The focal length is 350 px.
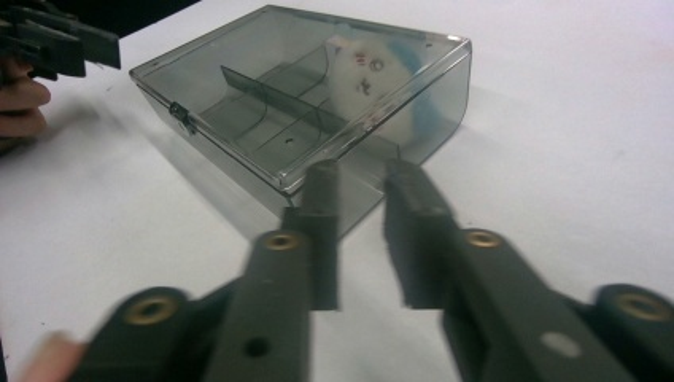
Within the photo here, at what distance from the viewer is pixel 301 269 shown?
0.214 feet

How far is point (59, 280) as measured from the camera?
0.185 m

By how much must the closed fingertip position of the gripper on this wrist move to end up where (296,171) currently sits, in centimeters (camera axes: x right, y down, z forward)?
(-2.3, -1.4, 1.3)

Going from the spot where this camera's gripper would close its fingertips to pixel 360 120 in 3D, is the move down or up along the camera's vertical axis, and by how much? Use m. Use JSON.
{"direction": "up", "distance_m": 0.037}

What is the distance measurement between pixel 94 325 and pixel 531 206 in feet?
0.686

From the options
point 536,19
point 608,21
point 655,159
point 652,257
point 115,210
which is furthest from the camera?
point 536,19

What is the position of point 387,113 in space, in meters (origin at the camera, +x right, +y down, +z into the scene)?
(0.022, -0.033, 0.148)

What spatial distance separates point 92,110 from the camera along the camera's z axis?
1.072 ft

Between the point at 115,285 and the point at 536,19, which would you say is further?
the point at 536,19

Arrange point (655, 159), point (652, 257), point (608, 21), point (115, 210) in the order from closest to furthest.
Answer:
point (652, 257), point (655, 159), point (115, 210), point (608, 21)

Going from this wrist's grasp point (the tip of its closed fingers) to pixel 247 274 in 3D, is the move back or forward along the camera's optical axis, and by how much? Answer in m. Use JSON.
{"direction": "back", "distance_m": 0.048}

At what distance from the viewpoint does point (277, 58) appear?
0.987ft

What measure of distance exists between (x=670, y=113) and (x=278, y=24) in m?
0.259

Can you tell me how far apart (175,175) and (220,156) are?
0.218 ft

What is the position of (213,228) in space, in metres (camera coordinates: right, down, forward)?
(-0.067, 0.020, 0.187)

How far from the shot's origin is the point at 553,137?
18.0 cm

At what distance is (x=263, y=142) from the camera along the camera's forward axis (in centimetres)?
22.7

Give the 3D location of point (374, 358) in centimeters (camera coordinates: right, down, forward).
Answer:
(1.4, 6.1, 12.5)

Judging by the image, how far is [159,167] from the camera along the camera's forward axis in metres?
0.238

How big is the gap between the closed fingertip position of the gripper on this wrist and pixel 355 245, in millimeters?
52

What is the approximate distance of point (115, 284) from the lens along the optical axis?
0.574ft

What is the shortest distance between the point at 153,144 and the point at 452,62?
0.719 ft

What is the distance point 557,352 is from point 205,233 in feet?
0.574

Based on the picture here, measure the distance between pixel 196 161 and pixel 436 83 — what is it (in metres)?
0.162

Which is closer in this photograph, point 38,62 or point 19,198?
point 38,62

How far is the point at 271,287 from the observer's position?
61 millimetres
